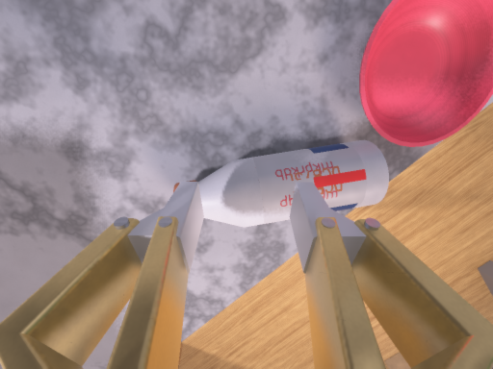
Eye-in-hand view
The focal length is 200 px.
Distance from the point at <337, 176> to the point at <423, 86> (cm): 11.1 centimetres
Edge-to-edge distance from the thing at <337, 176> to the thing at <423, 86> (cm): 0.8 centimetres
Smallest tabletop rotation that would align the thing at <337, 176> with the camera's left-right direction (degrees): 8 degrees
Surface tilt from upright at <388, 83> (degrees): 90 degrees
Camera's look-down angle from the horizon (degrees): 70 degrees
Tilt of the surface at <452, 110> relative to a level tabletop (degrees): 54 degrees
